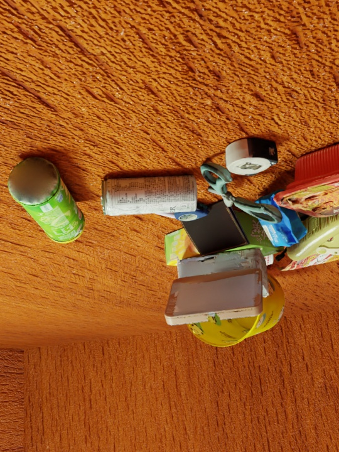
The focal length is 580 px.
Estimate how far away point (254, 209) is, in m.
0.898
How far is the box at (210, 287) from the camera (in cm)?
113.2
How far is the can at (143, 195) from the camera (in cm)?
90.4
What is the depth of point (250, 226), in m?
1.181
